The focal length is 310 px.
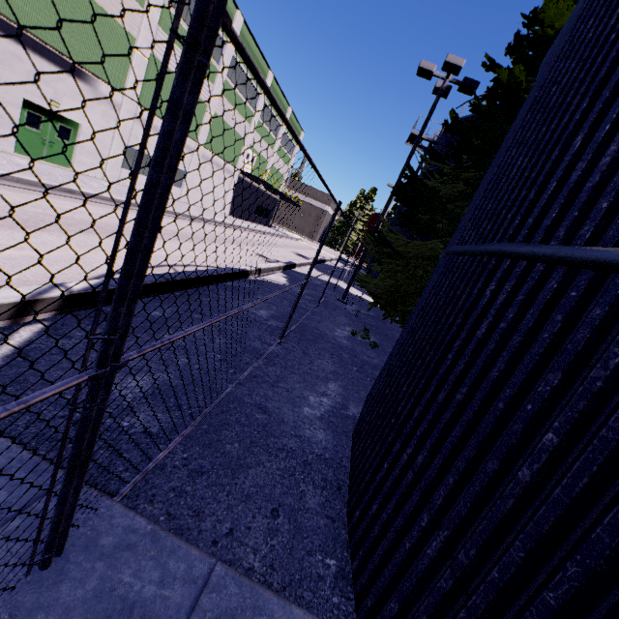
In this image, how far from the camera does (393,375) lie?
3912mm

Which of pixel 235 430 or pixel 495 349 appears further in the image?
pixel 235 430

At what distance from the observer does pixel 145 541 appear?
6.91 feet

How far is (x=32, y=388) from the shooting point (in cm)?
317

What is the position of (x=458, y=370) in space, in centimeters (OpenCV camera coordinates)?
(115, 47, 238)

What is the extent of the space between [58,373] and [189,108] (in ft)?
12.0

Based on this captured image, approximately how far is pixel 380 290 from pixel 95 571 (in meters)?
10.9

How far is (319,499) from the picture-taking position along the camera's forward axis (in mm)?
3238

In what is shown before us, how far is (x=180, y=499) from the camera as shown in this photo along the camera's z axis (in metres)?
2.62

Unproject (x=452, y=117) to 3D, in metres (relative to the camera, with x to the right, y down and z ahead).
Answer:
(5.21, -7.01, 11.30)

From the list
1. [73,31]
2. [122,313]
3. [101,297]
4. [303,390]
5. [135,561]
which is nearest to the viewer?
[101,297]

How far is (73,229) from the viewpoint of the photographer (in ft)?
27.6

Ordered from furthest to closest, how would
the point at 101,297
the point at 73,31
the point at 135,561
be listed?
the point at 73,31 > the point at 135,561 > the point at 101,297

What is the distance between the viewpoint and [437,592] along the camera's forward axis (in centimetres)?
173

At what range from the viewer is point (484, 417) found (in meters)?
1.94

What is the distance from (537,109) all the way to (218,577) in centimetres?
502

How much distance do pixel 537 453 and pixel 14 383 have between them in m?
4.53

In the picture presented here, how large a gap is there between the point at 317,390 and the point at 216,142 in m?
29.9

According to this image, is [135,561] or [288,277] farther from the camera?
[288,277]

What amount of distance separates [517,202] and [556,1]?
12.6m

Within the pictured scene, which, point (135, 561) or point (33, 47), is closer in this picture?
point (135, 561)

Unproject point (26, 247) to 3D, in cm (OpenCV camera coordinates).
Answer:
(-568, -125, 622)

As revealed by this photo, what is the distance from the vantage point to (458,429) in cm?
211
